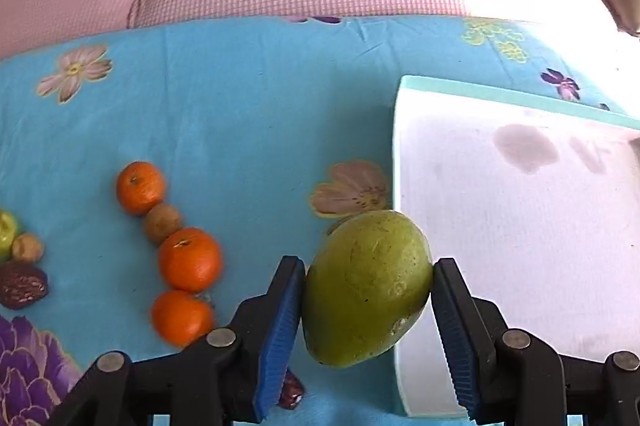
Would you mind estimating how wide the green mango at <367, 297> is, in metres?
Around 0.036 metres across.
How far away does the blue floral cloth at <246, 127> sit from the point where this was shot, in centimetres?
Depth: 27.6 centimetres.
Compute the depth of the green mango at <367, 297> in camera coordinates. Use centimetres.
It's roughly 10.0 centimetres from the lens.
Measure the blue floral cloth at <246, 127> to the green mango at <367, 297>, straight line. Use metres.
roughly 0.207 metres
